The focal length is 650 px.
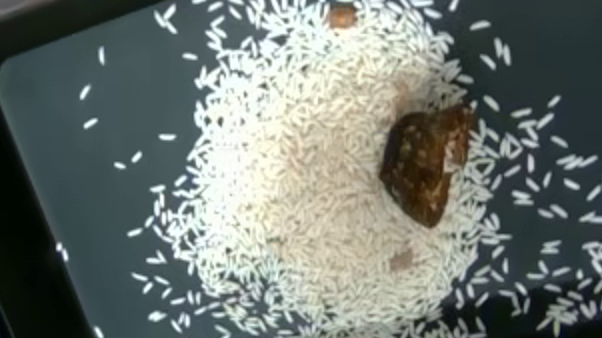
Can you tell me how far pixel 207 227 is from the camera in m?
0.267

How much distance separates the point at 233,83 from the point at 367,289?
0.325 ft

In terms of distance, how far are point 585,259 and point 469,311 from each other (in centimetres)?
4.7

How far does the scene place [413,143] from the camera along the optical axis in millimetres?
233

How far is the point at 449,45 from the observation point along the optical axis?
244mm

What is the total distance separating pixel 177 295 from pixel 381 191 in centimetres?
9.9

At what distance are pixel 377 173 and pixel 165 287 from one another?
10.4 cm

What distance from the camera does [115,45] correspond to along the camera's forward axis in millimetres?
251

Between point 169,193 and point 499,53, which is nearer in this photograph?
point 499,53

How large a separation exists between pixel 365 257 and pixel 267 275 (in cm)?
4.1

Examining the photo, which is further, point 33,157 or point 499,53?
point 33,157

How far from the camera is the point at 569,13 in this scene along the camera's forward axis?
24.0 centimetres

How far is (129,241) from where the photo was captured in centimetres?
27.2

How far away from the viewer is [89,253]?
10.82 inches

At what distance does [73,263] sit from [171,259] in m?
0.046

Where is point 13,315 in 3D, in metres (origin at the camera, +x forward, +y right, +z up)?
(0.249, -0.118, -0.060)

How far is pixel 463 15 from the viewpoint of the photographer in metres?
0.242

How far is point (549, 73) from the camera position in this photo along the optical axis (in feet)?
0.805

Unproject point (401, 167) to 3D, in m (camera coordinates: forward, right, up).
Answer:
(0.236, 0.034, 0.000)

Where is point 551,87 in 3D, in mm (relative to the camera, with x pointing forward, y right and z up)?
(246, 87, 28)
